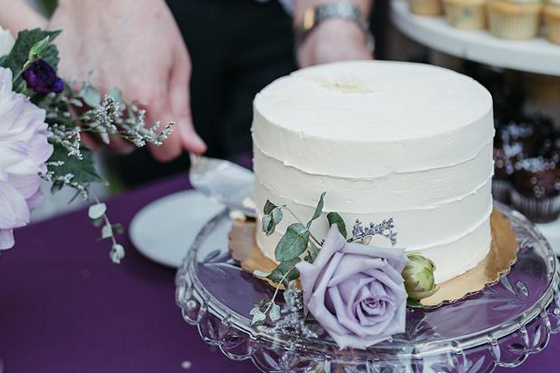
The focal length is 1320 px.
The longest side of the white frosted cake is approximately 6.3 in.
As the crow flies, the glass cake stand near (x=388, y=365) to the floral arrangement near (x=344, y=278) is 2.7 in.
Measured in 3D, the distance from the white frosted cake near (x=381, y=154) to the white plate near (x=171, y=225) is 13.7 in.
